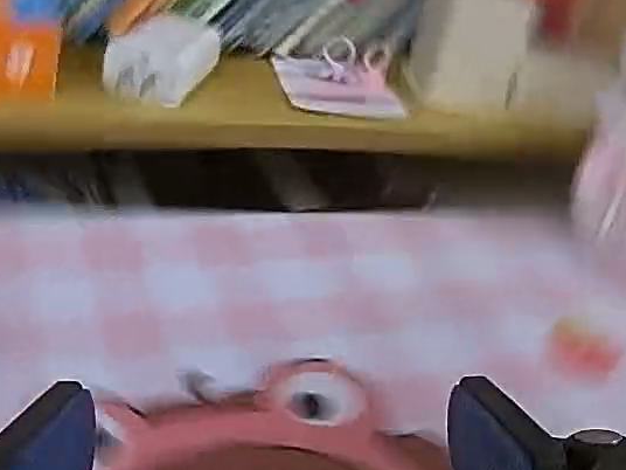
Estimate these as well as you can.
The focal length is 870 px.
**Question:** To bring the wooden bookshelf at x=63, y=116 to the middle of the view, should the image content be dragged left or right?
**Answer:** right

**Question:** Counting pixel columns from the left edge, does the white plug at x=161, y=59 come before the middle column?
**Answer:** yes

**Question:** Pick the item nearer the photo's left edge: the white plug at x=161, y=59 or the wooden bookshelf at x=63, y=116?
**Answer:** the wooden bookshelf

